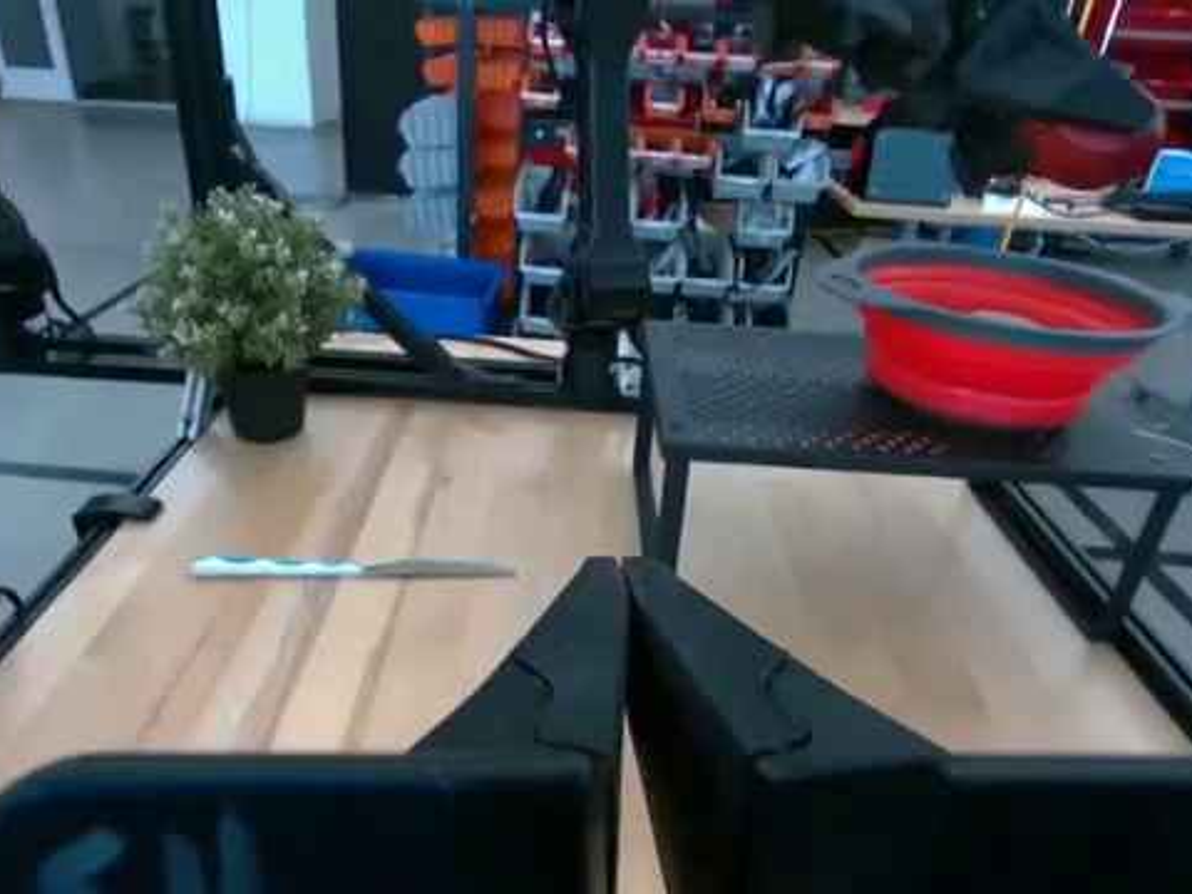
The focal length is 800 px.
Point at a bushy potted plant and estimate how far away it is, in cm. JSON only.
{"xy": [254, 286], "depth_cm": 63.0}
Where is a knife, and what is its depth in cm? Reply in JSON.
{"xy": [217, 567], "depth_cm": 56.6}
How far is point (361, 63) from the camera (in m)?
4.28
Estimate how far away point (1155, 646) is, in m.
0.52
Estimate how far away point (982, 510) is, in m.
0.69
